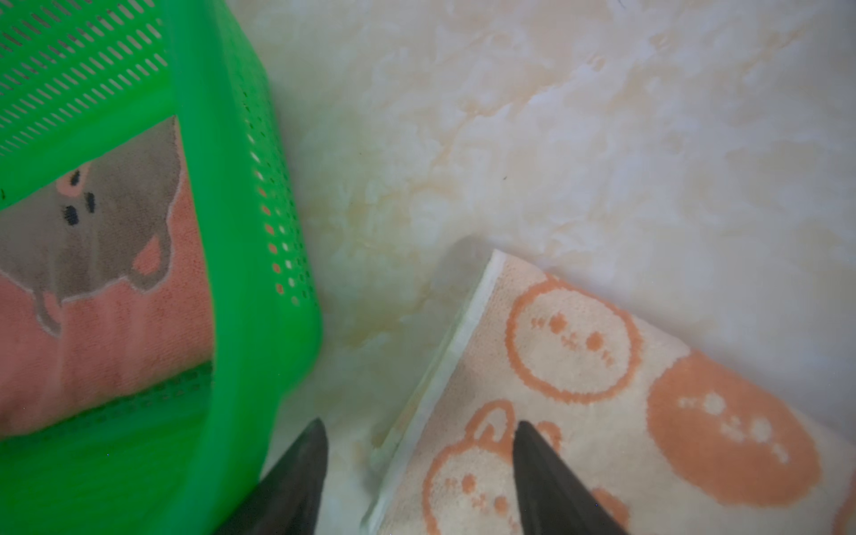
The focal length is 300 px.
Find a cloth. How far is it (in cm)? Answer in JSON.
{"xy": [108, 324], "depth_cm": 16.7}
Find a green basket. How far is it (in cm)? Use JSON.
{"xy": [144, 45], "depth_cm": 17.5}
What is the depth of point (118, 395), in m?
0.166
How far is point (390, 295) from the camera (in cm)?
15.9
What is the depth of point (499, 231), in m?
0.150
